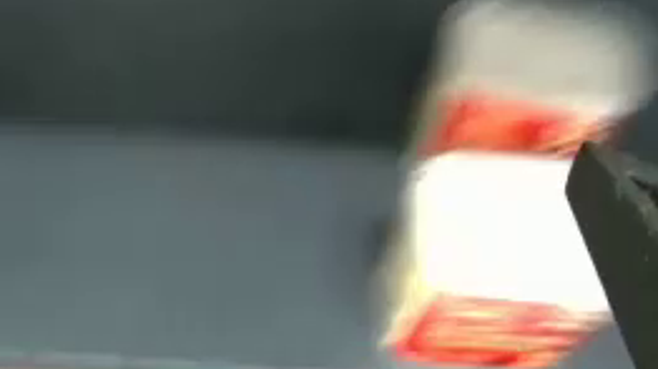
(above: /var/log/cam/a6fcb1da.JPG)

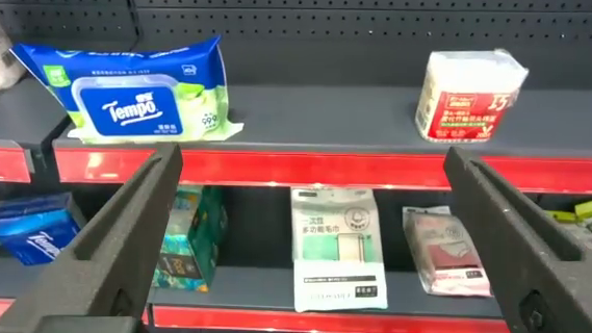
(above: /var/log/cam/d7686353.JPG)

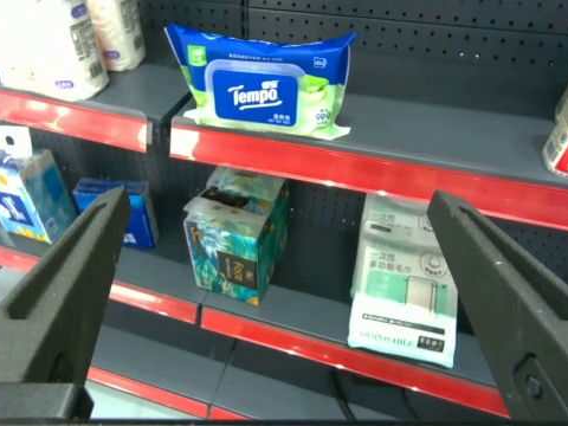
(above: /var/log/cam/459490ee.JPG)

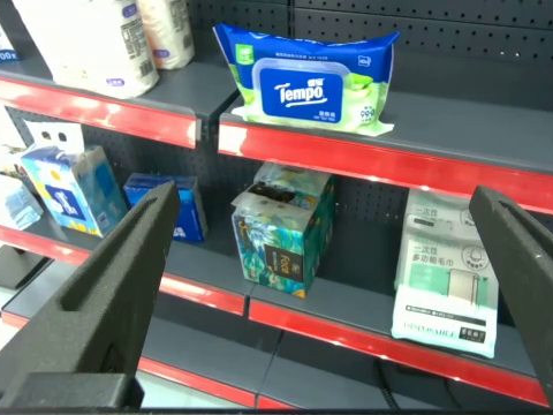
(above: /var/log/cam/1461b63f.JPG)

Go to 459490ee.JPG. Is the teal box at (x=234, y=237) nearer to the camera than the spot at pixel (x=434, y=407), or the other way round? The teal box at (x=234, y=237).
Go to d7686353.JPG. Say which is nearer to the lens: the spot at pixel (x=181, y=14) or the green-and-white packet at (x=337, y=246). The spot at pixel (x=181, y=14).
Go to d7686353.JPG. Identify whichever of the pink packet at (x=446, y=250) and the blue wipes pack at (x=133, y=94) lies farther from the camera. The pink packet.
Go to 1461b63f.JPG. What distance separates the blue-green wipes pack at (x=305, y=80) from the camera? 409 mm.
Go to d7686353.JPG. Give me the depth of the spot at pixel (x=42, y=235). 635 mm.
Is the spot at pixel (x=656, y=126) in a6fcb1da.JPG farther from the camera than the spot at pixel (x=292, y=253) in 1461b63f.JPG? No.
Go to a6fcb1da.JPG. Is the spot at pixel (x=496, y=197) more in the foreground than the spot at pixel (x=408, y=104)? Yes.
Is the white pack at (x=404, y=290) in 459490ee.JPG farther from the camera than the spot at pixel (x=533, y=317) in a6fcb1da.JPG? Yes.
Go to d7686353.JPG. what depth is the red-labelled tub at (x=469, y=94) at 346 mm.
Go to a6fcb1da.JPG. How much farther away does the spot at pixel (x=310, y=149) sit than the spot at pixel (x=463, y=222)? 105 mm.
